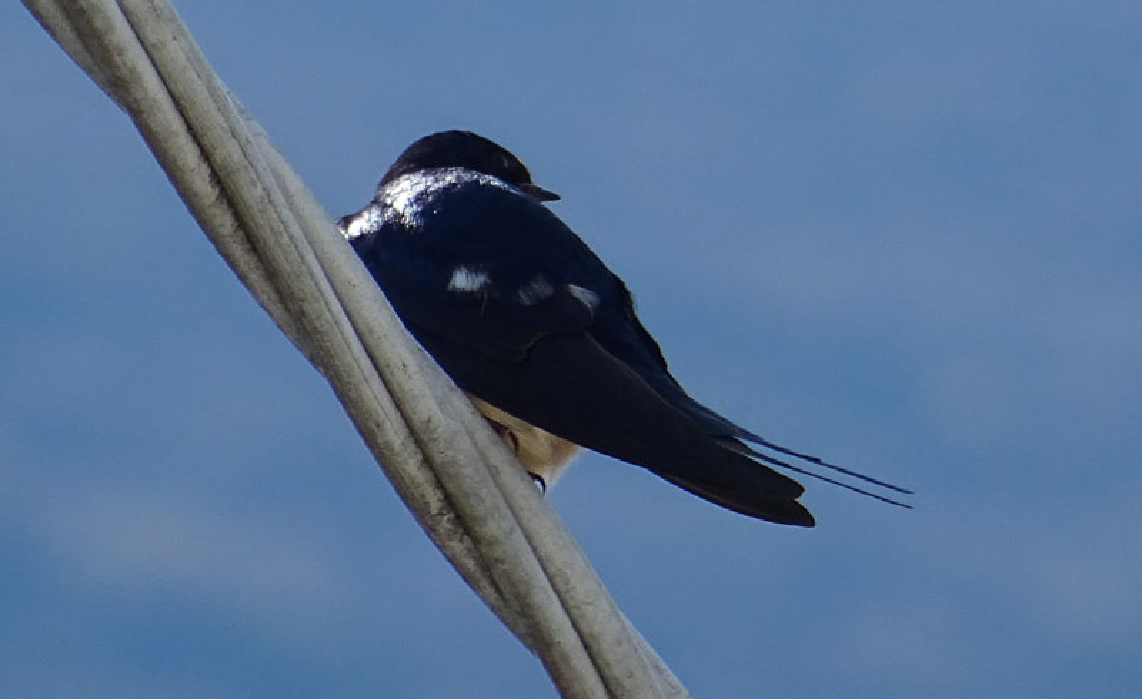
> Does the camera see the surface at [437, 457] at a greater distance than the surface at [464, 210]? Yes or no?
no
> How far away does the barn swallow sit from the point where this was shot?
58.9 centimetres
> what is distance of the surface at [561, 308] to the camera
59.5 centimetres
